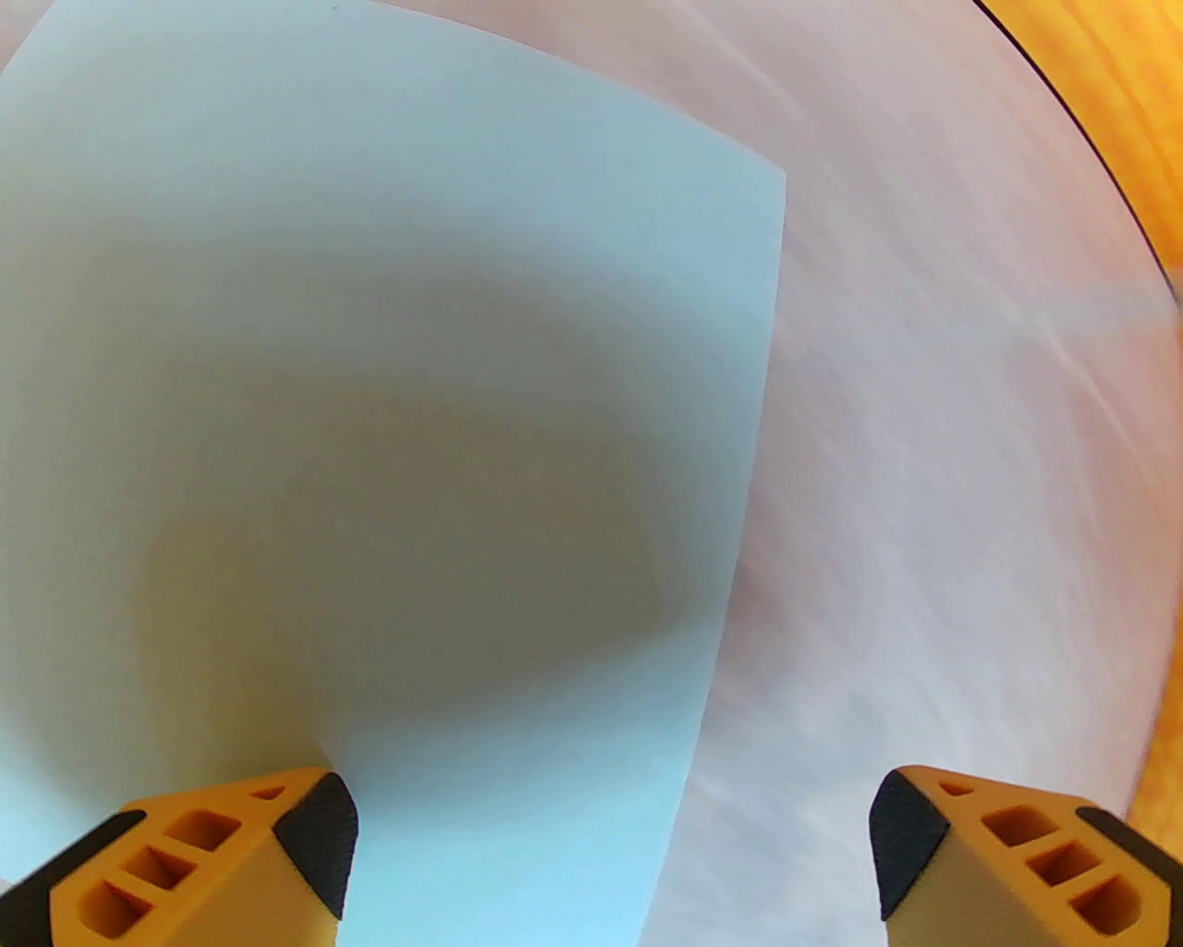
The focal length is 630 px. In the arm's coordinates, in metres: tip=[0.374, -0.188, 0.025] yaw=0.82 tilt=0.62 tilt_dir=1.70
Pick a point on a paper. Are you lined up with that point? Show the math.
Paper: pixel (388, 320)
Where the gripper would land if lowered straight down: (518, 742)
Gap right in the image ~ -0.023 m
Gap up in the image ~ 0.074 m
Image right, in the arm's axes = (cos(yaw), sin(yaw)) = (cos(0.82), sin(0.82)) = (0.682, 0.731)
Image up, in the arm's axes = (-sin(yaw), cos(yaw)) = (-0.731, 0.682)
Move = gap right * image right + gap up * image up = -0.023 * (0.682, 0.731) + 0.074 * (-0.731, 0.682) = (-0.070, 0.034) m
Goal = tip + move = (0.374, -0.188) + (-0.070, 0.034) = (0.304, -0.154) m
Distance to move = sqrt((-0.070)**2 + 0.034**2) = 0.078 m
Lined up (within 0.02 m)? 0.078 >= 0.02, so no
